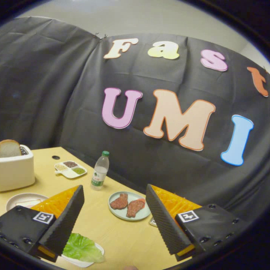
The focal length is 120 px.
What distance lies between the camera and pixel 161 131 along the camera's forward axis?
0.61 metres

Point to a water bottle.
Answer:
(100, 170)

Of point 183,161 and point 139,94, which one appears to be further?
point 139,94

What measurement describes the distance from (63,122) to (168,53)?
979 millimetres

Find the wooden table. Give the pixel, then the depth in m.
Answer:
(107, 229), 0.299 m

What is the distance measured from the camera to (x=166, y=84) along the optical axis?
587 millimetres

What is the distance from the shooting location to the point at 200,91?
51.9 centimetres

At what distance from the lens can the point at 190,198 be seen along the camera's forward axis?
0.53 meters

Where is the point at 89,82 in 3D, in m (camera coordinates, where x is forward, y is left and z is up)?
(0.823, 0.336, 0.470)

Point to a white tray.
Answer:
(79,261)

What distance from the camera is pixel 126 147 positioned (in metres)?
0.70

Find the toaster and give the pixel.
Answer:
(6, 169)

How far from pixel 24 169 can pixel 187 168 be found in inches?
27.99

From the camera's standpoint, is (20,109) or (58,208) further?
(20,109)

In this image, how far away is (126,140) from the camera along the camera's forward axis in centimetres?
69.7

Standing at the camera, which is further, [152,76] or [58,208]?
[152,76]

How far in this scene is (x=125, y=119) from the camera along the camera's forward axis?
0.69 metres

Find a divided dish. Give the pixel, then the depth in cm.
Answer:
(70, 168), 59.9 cm

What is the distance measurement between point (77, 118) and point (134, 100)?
0.49 metres

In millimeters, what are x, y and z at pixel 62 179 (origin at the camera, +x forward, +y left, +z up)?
(495, 356, -255)

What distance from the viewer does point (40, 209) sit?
59 millimetres

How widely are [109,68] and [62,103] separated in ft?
1.64

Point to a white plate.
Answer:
(19, 200)
